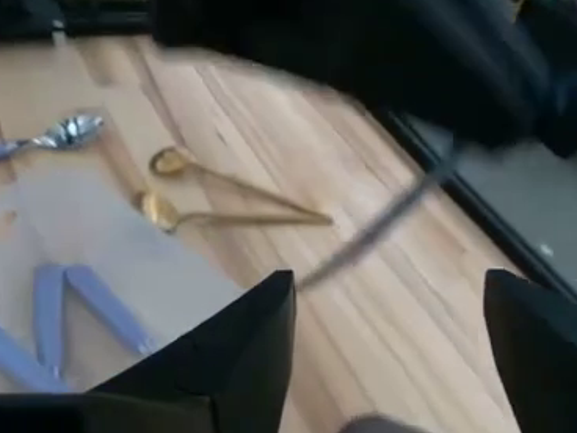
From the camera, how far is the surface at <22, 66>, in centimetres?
Approximately 56.3 centimetres
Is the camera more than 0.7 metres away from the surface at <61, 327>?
No
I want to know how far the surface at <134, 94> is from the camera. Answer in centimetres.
Approximately 57.2 centimetres
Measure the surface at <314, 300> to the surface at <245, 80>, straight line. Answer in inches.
Approximately 13.1 inches
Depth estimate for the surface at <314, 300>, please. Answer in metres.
Approximately 0.429 metres
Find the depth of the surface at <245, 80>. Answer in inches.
Approximately 25.4 inches
